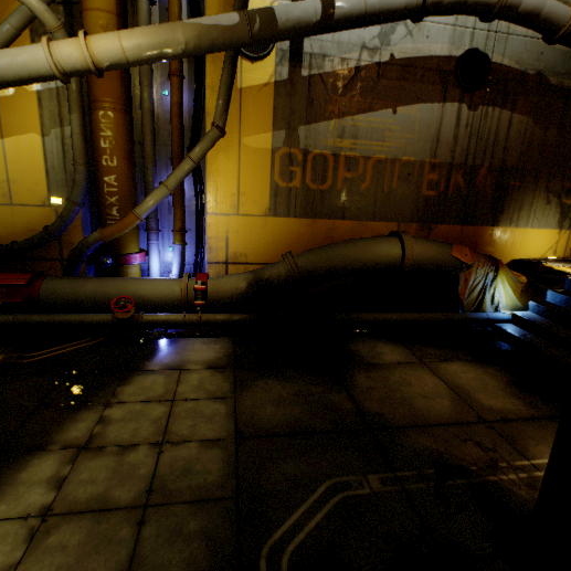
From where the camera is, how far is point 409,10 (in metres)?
5.90

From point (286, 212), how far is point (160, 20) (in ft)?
14.3

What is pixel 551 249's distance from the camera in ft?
29.4

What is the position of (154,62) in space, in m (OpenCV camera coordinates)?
(-2.13, -3.62, 5.71)

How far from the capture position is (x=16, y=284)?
6129mm

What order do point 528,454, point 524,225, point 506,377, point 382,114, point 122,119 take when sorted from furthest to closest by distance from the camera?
1. point 524,225
2. point 382,114
3. point 122,119
4. point 506,377
5. point 528,454

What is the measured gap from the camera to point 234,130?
23.2 feet

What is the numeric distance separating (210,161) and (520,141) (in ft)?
23.2

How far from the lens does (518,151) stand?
319 inches

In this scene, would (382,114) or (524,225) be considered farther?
(524,225)

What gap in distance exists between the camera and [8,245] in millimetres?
6812

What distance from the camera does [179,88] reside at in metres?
6.79

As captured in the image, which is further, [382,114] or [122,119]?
[382,114]

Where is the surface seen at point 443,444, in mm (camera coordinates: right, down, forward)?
(1730, 1736, 3862)

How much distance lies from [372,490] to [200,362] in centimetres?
303

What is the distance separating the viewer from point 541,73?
767cm

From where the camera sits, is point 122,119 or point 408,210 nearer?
point 122,119

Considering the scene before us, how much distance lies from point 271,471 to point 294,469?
0.22 m

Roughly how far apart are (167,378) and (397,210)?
6035 millimetres

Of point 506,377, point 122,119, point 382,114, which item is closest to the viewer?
point 506,377

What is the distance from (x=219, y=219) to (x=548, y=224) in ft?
26.6

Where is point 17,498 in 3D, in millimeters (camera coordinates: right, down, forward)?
(-2215, 1760, 2994)

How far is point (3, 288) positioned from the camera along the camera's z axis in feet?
20.1
